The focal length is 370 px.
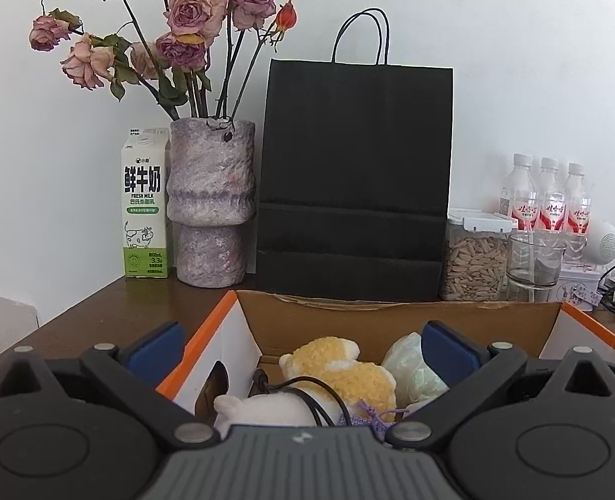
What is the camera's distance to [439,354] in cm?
12.0

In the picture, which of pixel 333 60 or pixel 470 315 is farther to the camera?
pixel 333 60

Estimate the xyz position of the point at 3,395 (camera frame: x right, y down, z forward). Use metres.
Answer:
(-0.072, 0.036, 0.061)

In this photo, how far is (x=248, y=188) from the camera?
52.3cm

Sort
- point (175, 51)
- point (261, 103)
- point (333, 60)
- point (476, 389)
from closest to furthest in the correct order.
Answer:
point (476, 389), point (175, 51), point (333, 60), point (261, 103)

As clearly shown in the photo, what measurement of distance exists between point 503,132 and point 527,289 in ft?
0.919

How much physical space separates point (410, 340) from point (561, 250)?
386 mm

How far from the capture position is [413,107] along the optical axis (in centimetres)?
45.5

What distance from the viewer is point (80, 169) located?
2.057 feet

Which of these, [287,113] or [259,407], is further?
[287,113]

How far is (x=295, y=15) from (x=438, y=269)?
14.66 inches

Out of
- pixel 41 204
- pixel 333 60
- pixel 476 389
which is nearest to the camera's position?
pixel 476 389

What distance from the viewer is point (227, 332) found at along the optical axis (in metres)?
0.283

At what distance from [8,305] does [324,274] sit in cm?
82.7

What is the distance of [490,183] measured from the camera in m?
0.576

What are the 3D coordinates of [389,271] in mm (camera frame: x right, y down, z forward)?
(112, 30, 500)

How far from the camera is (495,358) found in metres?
0.087

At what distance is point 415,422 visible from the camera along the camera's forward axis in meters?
0.063

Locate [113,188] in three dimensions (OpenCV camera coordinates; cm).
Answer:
(-36.6, -11.3, 62.9)

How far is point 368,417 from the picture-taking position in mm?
201

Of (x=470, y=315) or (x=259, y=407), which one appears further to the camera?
(x=470, y=315)

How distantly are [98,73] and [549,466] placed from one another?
0.524 metres

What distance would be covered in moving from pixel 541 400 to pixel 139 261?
579 mm
